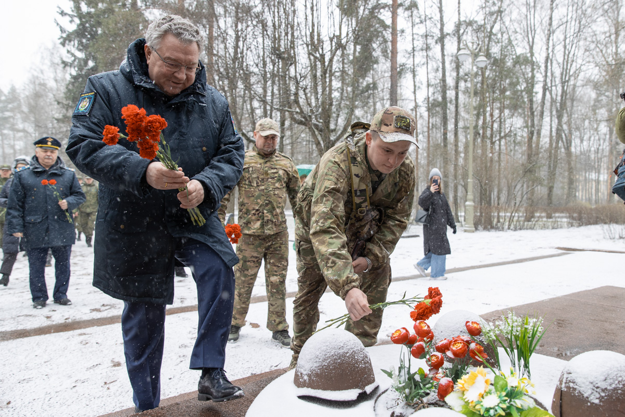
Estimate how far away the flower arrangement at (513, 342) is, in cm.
163.4
